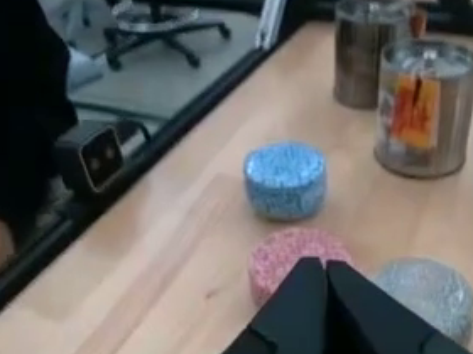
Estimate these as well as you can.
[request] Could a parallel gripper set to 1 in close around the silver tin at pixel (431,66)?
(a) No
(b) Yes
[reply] (a) No
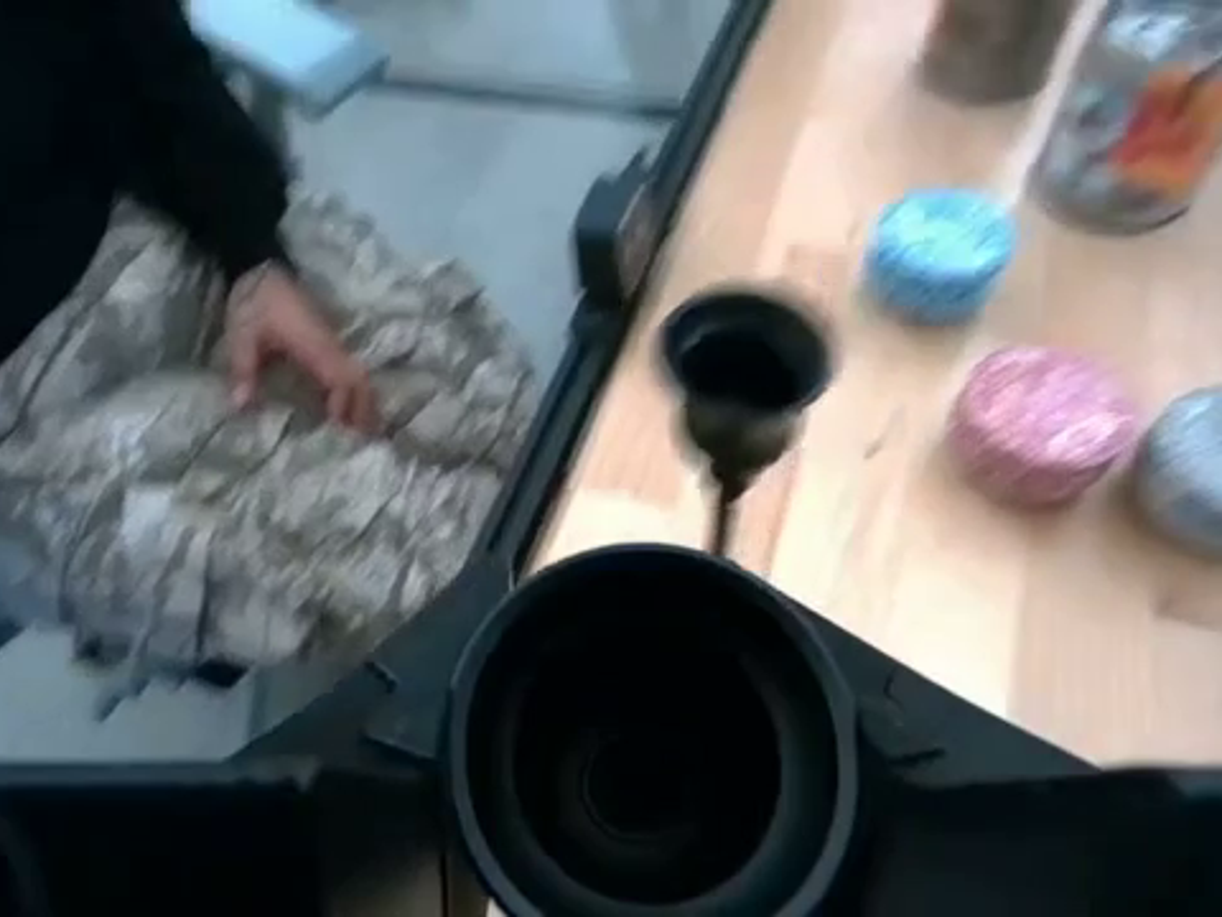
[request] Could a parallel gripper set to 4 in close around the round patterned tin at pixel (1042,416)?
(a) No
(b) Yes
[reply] (b) Yes
